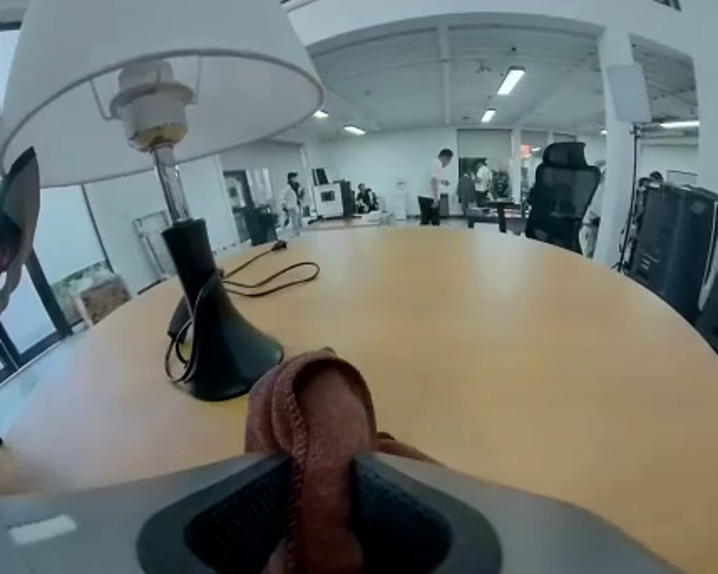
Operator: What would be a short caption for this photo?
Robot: Robot gripper at a round office table
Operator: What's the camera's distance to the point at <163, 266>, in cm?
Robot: 298.0 cm
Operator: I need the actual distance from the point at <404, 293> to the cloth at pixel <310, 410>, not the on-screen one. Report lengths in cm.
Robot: 24.1 cm
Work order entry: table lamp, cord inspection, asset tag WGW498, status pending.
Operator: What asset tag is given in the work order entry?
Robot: WGW498
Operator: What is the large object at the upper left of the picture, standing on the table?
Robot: It is a table lamp with a white shade and a black base.
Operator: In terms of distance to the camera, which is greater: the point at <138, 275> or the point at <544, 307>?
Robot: the point at <138, 275>
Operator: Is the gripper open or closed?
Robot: Closed on a brown cloth
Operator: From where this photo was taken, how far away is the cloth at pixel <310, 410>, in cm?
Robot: 9.3 cm
